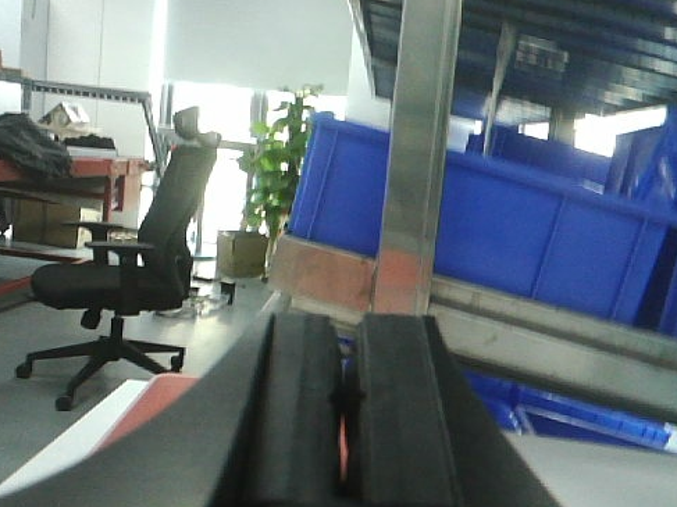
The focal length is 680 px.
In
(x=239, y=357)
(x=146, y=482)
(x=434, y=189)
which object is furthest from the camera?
(x=434, y=189)

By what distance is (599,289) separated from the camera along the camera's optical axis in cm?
83.5

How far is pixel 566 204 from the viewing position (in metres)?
0.842

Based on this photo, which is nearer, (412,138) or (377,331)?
(377,331)

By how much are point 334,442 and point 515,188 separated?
0.791m

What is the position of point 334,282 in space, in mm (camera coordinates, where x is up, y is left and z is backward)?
(-38, 6, -892)

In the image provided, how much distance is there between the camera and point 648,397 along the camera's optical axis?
0.826 meters

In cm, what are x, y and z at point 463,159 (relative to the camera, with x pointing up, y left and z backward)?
(11.4, -15.1, -82.5)

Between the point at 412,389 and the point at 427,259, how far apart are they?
72.6 centimetres

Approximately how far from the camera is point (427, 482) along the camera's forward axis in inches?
3.00

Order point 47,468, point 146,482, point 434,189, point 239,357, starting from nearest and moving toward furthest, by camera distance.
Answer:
point 146,482, point 239,357, point 47,468, point 434,189

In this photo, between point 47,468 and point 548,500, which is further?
point 47,468

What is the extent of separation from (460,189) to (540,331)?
0.200 metres

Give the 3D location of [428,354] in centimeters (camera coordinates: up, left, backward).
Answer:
(-1.5, -1.3, -10.2)

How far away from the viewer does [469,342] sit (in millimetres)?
837

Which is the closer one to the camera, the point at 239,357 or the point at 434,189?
the point at 239,357

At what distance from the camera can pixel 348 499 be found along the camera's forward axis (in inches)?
3.04

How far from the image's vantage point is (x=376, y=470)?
7.8cm

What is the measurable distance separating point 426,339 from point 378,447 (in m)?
0.027

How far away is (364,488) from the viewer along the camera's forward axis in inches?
3.01

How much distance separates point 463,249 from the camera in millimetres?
842

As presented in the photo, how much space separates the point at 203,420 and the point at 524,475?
3.7 centimetres
